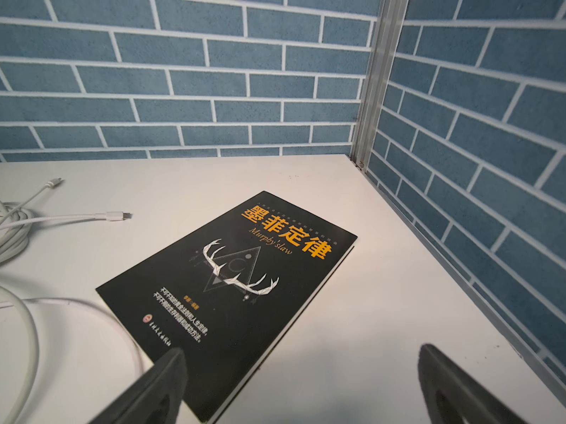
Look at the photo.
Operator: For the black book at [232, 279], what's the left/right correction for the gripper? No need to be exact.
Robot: Left: 6cm
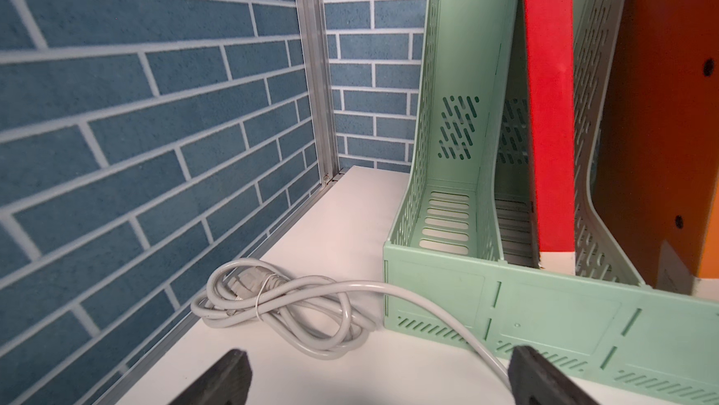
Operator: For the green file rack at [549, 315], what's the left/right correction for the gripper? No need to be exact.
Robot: Right: 11cm
